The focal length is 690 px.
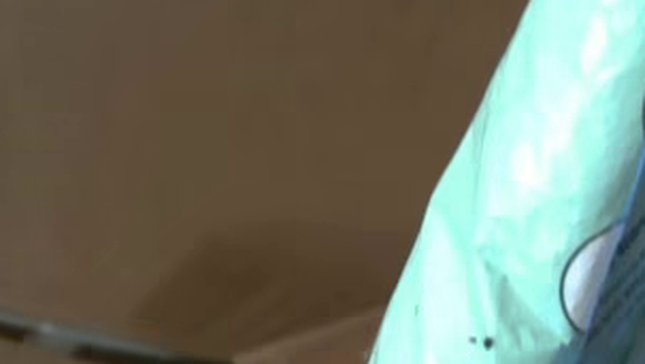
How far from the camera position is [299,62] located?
303mm

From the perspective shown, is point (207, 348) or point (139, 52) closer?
point (139, 52)

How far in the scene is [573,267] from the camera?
0.062 m

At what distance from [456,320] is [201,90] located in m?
0.284

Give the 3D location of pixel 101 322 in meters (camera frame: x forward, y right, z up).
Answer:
(0.707, -0.212, -0.138)

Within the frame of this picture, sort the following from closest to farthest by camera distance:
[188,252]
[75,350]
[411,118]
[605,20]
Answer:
[605,20] → [411,118] → [188,252] → [75,350]

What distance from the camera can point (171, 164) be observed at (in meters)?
0.403

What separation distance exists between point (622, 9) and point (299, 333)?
0.585 metres

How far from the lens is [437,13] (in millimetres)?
258

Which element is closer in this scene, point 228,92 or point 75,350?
point 228,92

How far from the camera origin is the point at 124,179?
1.412 ft

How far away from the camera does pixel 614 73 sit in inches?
2.35

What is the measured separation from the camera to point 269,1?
274mm

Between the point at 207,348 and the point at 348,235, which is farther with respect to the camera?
the point at 207,348

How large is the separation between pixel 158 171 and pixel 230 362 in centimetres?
39.9

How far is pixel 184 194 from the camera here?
1.414 ft

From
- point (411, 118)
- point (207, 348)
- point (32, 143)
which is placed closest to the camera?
point (411, 118)

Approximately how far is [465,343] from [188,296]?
0.545 m

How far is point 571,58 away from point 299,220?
36.9cm

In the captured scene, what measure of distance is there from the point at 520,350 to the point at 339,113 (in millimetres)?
268

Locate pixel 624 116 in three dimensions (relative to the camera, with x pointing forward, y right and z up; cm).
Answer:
(5.9, 2.7, 0.6)

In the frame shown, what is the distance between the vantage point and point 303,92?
0.321 metres

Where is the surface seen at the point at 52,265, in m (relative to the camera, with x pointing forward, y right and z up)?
(0.583, -0.210, -0.067)
